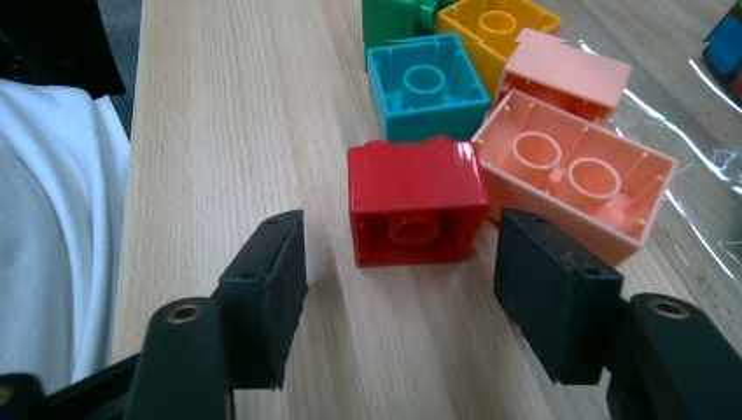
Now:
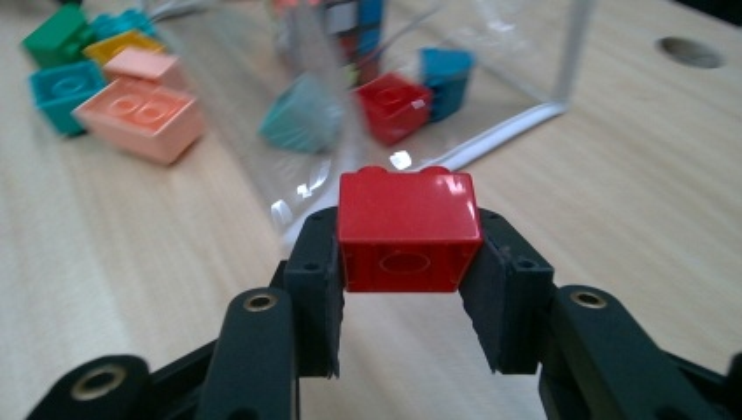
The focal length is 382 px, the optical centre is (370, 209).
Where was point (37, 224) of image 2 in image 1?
[367, 333]
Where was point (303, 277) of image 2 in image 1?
on the gripper
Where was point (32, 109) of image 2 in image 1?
[337, 93]
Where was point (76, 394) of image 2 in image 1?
on the gripper
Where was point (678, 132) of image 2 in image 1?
out of view
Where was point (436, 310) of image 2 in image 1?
out of view
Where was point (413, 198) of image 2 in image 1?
moved
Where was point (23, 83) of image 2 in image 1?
[323, 46]
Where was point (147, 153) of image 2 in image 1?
hidden
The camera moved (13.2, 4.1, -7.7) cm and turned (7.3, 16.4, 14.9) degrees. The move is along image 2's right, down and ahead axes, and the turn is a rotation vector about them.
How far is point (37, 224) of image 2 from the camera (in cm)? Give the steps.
Match in image 1: (367, 333)
Lens distortion: small
Corrected for the turn = (367, 333) rotated by (-7.3, -16.4, -14.9) degrees = (295, 405)
Disparity in x = 295 − 37 = 258 px
Pixels from centre = 295 − 370 = -75 px
Depth = (focal length × move right − pixels from centre × move ahead) / disparity = (382 × 13.2 − (-75) × (-7.7)) / 258 = (5042.4 − 577.5) / 258 = 4464.9 / 258 = 17.3 cm
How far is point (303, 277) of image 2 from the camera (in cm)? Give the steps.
Match in image 1: it moves with the camera, so can't triangulate
Estimated depth ≈ 7.1 cm
